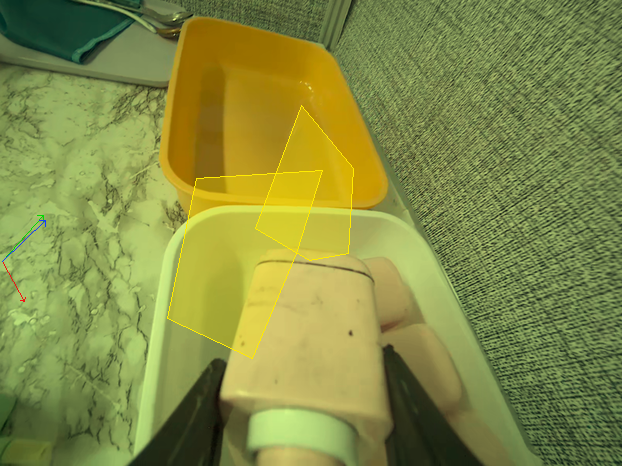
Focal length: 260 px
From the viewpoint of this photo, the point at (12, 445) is 0.154 meters away.
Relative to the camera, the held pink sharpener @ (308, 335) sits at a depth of 0.087 meters.
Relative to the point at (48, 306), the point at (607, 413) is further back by 0.043 meters.
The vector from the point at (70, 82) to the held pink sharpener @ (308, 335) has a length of 0.481 meters.
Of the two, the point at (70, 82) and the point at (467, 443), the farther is the point at (70, 82).
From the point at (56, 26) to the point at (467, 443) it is 0.685 meters.
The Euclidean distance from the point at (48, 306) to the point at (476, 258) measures 0.464 meters.
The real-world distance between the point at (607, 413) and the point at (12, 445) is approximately 0.461 meters.
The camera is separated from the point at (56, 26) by 0.379 meters.
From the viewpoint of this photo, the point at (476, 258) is 0.359 meters away.
